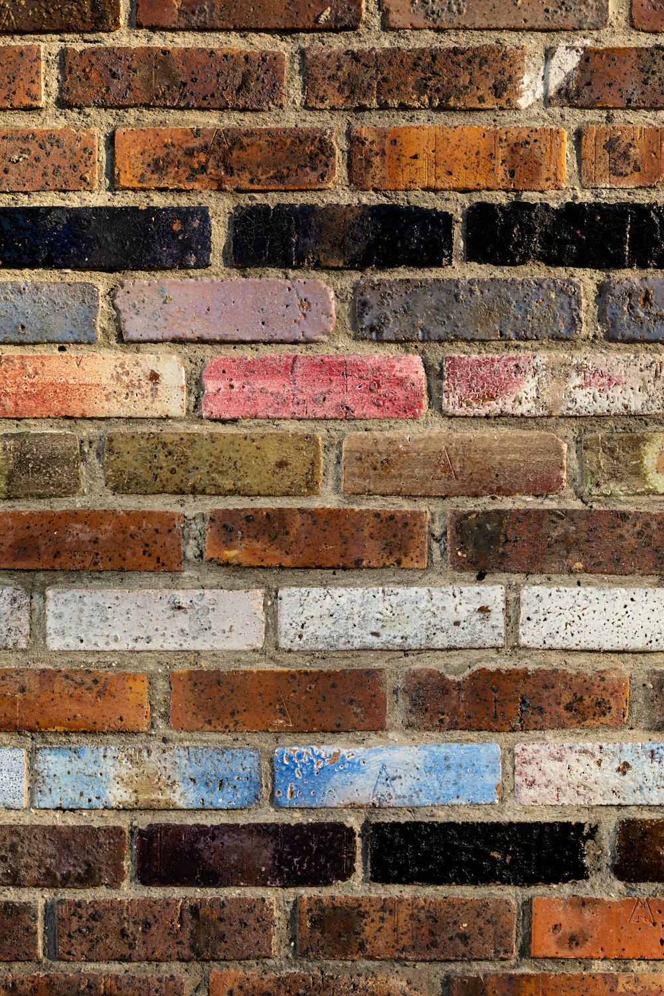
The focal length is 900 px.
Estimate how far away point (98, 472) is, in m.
0.86
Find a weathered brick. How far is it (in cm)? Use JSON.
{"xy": [172, 79], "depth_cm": 85.1}
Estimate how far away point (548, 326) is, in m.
0.86
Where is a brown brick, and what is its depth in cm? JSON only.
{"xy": [516, 699], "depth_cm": 86.2}
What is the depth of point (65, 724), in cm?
86.1
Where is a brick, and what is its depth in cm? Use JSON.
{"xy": [391, 619], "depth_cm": 85.7}
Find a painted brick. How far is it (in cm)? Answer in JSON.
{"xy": [386, 776], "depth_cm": 85.9}
